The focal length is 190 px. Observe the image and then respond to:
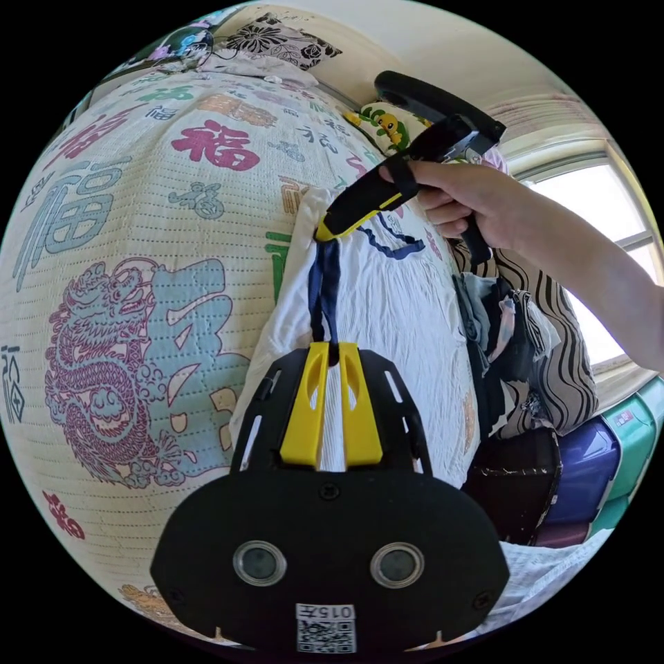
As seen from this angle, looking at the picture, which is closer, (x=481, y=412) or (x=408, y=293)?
(x=408, y=293)

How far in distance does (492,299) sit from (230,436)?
2.448 ft

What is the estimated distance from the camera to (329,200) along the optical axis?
0.200 metres

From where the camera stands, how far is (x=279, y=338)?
13.8 centimetres

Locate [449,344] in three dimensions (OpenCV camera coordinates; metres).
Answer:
(0.233, 0.012, 0.350)

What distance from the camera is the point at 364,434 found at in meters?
0.068

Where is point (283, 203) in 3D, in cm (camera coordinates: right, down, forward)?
(-5.4, -14.4, 17.4)

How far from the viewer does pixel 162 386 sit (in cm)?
8.5

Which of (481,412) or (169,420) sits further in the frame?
(481,412)

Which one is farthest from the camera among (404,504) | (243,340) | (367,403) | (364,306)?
(364,306)

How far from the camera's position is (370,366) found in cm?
10.0

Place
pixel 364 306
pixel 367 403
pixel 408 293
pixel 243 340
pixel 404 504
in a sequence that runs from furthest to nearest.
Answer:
pixel 408 293, pixel 364 306, pixel 243 340, pixel 367 403, pixel 404 504

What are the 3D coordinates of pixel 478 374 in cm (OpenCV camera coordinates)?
(44.9, 11.2, 49.6)

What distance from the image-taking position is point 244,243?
139 mm

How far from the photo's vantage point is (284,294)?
148mm

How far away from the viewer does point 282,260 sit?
0.523 ft

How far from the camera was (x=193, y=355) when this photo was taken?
0.334 feet

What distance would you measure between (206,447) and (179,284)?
0.351ft

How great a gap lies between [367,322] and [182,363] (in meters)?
0.170

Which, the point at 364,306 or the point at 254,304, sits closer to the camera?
the point at 254,304

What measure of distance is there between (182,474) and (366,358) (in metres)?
0.135

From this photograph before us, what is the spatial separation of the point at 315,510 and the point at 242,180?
251mm

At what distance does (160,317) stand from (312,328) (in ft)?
0.369
